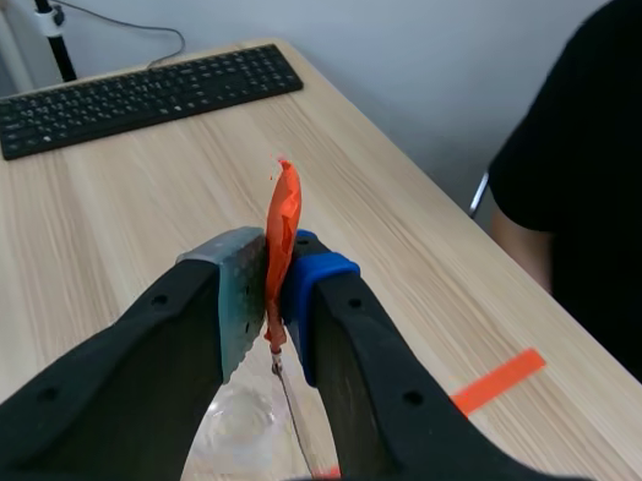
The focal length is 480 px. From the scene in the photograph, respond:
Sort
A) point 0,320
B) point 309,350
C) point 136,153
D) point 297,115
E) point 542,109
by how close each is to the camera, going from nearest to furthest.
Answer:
point 309,350, point 0,320, point 542,109, point 136,153, point 297,115

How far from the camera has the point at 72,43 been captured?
35.85 inches

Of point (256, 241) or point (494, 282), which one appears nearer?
point (256, 241)

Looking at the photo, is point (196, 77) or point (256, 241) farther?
point (196, 77)

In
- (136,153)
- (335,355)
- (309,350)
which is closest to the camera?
(335,355)

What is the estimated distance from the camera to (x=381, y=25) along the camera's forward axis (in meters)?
0.782

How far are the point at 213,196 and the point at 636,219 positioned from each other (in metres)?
0.464

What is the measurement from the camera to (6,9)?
895 millimetres

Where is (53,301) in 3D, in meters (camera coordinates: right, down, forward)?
(-0.268, 0.061, 0.475)

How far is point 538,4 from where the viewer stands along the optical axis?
0.726 m

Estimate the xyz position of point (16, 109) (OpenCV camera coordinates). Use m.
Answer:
(-0.412, -0.178, 0.638)

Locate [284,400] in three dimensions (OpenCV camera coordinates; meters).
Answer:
(-0.032, 0.142, 0.425)

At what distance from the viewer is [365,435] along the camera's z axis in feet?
0.226

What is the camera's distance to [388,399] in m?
0.067

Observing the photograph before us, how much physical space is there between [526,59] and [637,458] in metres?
0.623

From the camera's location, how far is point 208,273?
0.097m

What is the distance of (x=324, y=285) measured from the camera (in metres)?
0.098

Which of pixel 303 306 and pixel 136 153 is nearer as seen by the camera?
pixel 303 306

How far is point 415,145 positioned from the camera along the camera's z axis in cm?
93.9

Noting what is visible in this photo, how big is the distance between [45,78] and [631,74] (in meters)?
1.057

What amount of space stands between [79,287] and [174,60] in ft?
1.403

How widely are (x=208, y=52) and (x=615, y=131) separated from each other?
0.603 m

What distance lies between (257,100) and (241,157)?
0.128 meters
